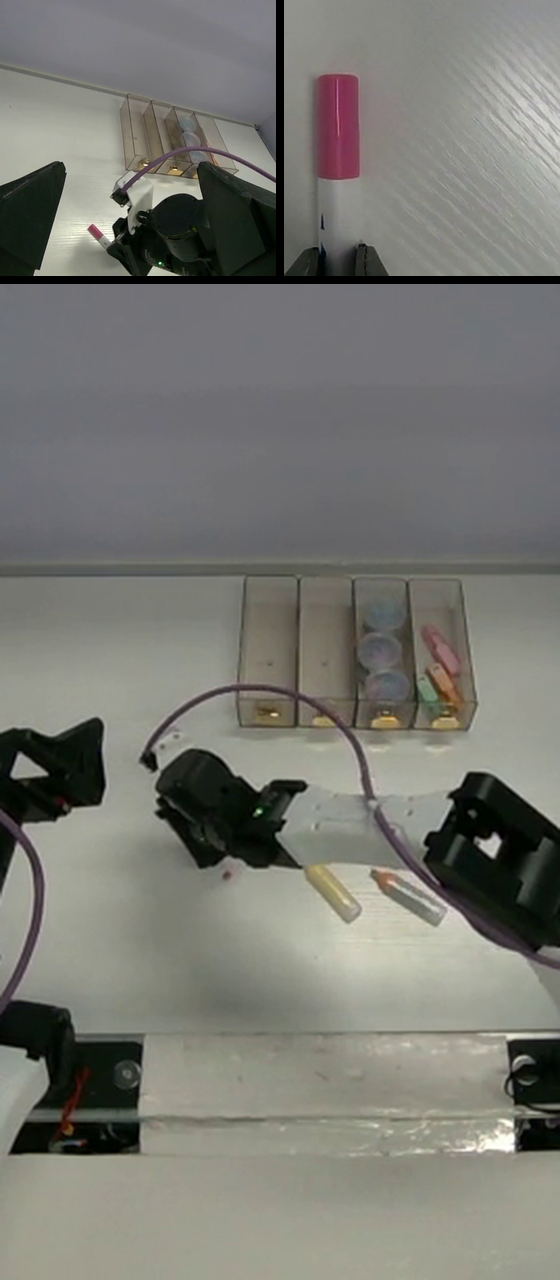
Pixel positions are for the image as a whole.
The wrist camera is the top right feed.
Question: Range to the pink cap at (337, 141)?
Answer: 0.14 meters or so.

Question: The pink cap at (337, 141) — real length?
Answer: 0.03 meters, roughly.

